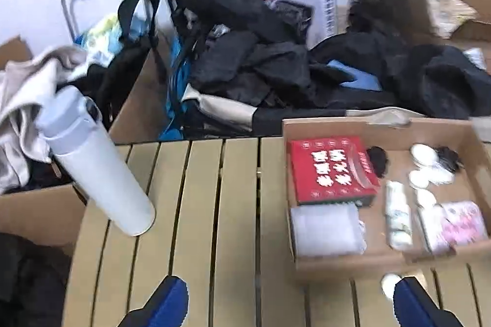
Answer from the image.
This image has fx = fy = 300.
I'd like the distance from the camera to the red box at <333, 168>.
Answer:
About 40.3 centimeters
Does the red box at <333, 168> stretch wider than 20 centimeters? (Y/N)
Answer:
N
